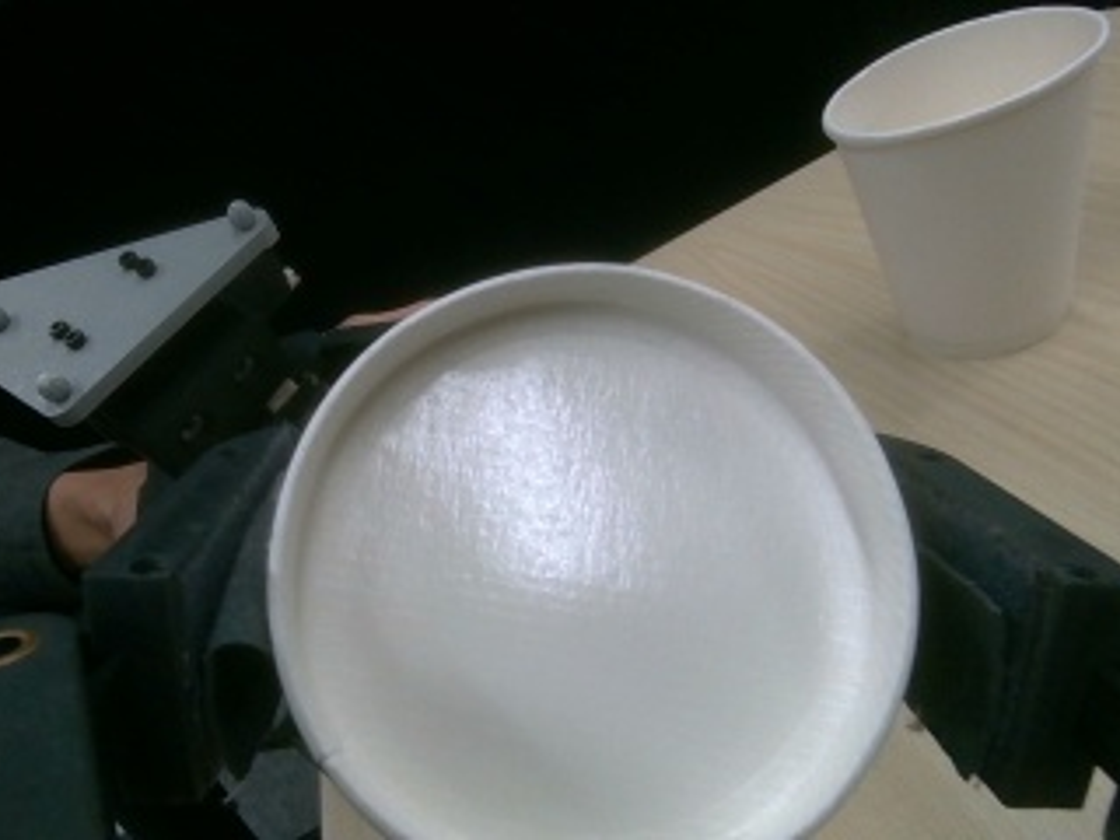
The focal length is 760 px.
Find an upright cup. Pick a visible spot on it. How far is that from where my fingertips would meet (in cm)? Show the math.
Where the fingertips would meet: pixel (555, 464), depth: about 11.2 cm
Upright cup: pixel (967, 180), depth: about 25.5 cm
Forward = object depth - fingertip depth = 25.5 - 11.2 = 14.3 cm
Right of the fingertips: about 15.1 cm
Down from the fingertips: about -8.7 cm
Straight-line distance = sqrt(forward^2 + right^2 + down^2) = sqrt(14.3^2 + 15.1^2 + (-8.7)^2) = 22.5 cm
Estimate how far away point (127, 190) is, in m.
0.61
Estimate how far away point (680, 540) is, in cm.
7.8
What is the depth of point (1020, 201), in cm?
25.8
